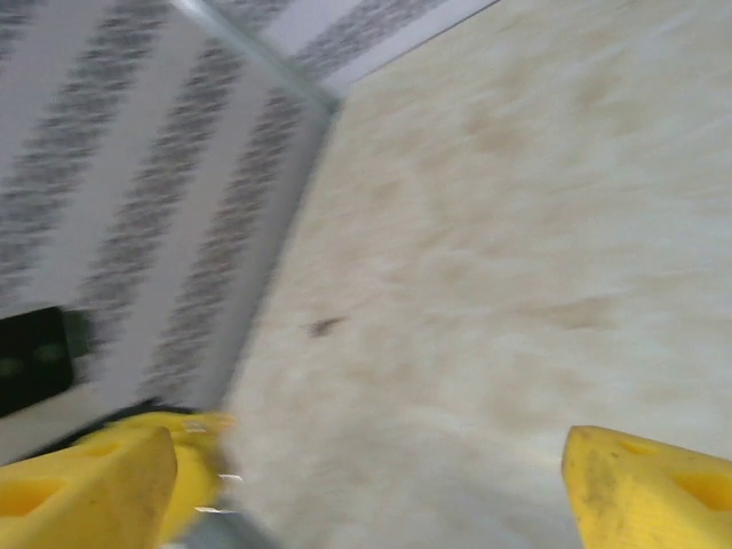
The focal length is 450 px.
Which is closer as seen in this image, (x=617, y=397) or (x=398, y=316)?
(x=617, y=397)

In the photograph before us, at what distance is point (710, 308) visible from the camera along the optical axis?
0.274 m

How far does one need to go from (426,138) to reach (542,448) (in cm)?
39.9

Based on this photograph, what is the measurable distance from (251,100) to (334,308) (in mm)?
461

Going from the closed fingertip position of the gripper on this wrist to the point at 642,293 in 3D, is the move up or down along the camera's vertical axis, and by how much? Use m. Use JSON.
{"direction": "up", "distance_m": 0.026}

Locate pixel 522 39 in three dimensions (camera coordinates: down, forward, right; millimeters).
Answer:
(-275, 512, 179)

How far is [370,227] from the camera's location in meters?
0.590

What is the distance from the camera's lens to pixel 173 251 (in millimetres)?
721

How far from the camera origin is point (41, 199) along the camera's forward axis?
0.611 metres

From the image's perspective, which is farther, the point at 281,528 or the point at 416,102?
the point at 416,102

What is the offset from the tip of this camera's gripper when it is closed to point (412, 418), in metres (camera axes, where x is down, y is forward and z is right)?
(0.092, 0.318, 0.041)

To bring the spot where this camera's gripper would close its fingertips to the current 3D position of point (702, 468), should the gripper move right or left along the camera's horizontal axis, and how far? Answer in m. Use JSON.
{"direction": "right", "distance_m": 0.053}

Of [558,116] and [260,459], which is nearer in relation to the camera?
[558,116]

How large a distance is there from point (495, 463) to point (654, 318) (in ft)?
0.499

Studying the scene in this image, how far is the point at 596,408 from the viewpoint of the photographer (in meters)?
0.300

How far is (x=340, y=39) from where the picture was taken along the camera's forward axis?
0.742m

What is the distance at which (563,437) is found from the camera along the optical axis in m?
0.308

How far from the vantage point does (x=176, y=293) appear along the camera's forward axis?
722mm

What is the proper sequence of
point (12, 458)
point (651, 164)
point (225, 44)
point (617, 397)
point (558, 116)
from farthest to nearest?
point (225, 44), point (558, 116), point (651, 164), point (617, 397), point (12, 458)

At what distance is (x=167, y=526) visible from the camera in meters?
0.155

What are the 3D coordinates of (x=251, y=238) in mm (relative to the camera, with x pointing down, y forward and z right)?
(-73, 804, -206)

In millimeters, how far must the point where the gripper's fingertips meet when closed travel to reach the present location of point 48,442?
175

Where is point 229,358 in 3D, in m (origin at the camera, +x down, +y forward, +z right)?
(0.136, 0.775, -0.236)

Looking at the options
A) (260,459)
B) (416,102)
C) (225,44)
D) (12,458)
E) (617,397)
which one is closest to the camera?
(12,458)

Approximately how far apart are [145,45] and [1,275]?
401mm

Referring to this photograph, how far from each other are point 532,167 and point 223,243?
53.4 cm

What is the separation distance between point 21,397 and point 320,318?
0.410 meters
